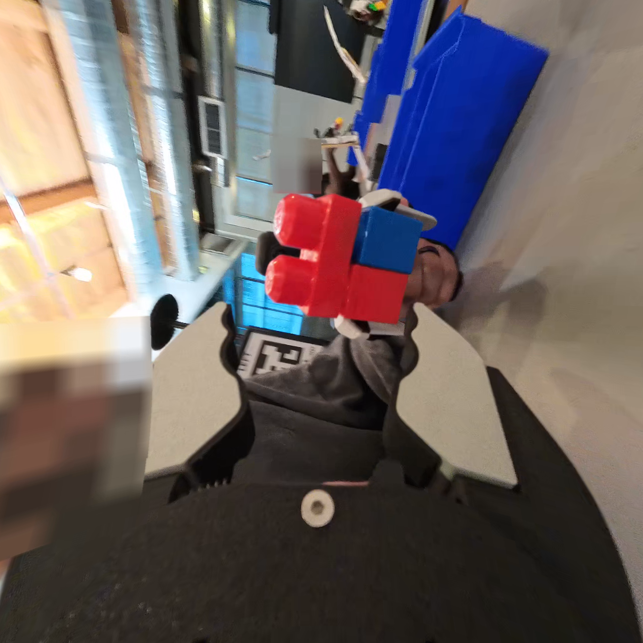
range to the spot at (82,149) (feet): 8.9
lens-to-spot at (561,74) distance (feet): 0.8
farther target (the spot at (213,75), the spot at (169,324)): spot at (213,75)
